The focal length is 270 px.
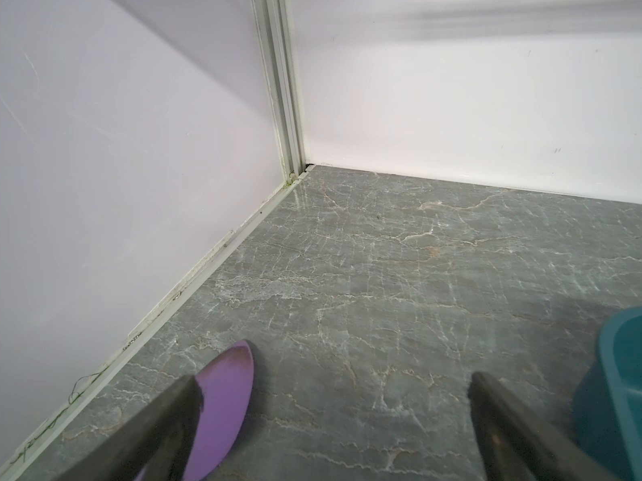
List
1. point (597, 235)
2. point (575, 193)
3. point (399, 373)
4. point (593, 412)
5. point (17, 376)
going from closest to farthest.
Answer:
point (593, 412), point (399, 373), point (17, 376), point (597, 235), point (575, 193)

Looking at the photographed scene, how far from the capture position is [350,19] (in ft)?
1.223

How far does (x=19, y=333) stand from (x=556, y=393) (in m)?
0.403

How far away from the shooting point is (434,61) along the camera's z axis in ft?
1.171

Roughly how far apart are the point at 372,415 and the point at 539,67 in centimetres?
40.3

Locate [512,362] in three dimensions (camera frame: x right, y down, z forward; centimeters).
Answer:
(14.2, 8.4, 19.7)

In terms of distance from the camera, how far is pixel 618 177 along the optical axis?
1.105 feet

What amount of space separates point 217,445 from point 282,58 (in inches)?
17.65

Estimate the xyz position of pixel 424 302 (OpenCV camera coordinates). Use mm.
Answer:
(95, 53, 247)

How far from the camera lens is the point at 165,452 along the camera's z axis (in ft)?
0.272

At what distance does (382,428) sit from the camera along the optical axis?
17.9 centimetres

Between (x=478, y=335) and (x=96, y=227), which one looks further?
(x=96, y=227)

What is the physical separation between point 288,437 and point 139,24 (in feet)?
1.168

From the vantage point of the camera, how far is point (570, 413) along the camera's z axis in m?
0.169

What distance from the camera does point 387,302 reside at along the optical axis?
0.829 feet

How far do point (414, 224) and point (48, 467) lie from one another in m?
0.366

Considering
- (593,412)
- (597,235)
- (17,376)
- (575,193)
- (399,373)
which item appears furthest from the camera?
(575,193)

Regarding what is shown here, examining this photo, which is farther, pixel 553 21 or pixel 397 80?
pixel 397 80

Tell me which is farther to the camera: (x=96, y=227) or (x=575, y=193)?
(x=575, y=193)

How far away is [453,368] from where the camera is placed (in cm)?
20.1

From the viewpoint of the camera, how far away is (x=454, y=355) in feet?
0.680

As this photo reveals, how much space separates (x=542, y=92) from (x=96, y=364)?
0.580 meters

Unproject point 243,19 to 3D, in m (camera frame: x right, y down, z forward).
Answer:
(-0.104, -0.280, 0.369)
